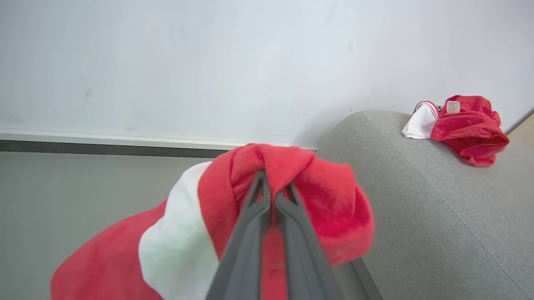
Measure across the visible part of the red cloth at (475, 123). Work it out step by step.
Real span ≈ 13.4 cm
Edges: (454, 153), (490, 104)
Apparent span = √((490 − 454)² + (153 − 104)²) = 61 px
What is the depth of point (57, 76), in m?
0.427
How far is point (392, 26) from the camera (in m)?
0.546
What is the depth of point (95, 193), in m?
0.507
